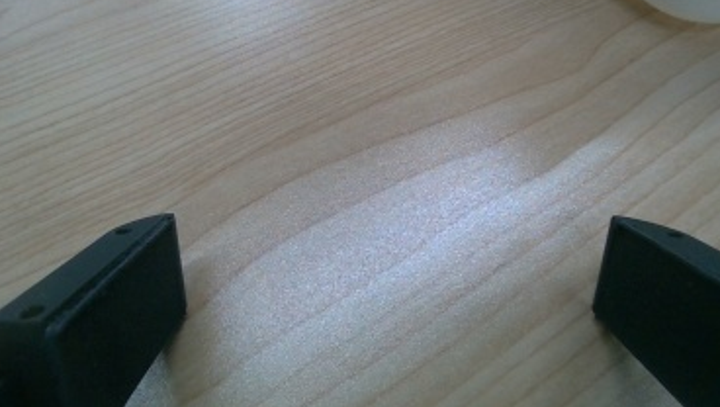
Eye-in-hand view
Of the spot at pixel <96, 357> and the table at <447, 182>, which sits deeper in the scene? The table at <447, 182>.
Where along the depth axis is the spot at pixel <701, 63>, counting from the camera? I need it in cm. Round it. 13cm.
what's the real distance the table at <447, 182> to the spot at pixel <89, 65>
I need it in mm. 113mm.
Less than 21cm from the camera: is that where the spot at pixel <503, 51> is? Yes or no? Yes.
